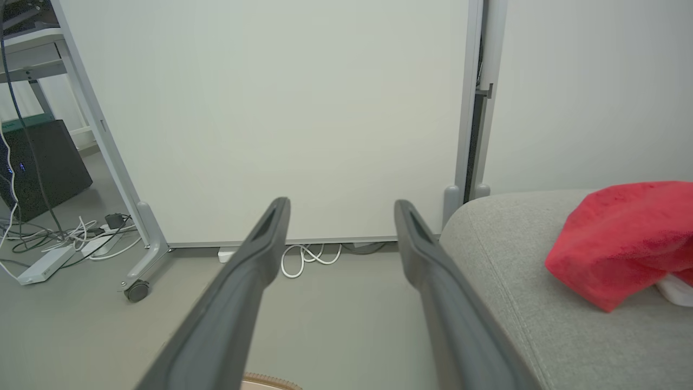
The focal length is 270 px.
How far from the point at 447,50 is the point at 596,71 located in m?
0.335

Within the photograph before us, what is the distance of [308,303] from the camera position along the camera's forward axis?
71.7 cm

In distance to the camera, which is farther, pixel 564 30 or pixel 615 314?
pixel 564 30

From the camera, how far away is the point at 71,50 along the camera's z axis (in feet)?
2.079

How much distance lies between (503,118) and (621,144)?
31.0 centimetres

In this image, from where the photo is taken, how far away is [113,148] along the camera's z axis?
0.757 meters

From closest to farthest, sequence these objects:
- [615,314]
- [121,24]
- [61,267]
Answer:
[615,314]
[121,24]
[61,267]

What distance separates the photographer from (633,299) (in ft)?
0.735

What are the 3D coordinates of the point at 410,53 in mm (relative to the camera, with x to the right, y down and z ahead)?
(147, -314, 584)

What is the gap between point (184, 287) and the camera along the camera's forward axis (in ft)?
2.665

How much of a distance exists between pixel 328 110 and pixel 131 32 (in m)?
0.505

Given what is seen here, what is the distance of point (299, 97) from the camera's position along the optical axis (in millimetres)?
648

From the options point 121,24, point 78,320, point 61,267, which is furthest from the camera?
point 61,267

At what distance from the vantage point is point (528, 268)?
29.0 cm

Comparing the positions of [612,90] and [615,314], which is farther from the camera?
[612,90]

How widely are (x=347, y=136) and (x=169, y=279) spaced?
2.413 feet

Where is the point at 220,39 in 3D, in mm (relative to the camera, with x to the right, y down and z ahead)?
(-286, -359, 602)

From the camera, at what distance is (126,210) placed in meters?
1.412

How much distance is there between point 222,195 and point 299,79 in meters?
0.413

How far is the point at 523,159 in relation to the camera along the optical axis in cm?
66.9

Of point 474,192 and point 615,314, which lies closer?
point 615,314

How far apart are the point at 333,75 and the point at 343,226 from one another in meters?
0.423

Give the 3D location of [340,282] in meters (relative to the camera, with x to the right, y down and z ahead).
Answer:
(-0.011, 0.256, 0.770)
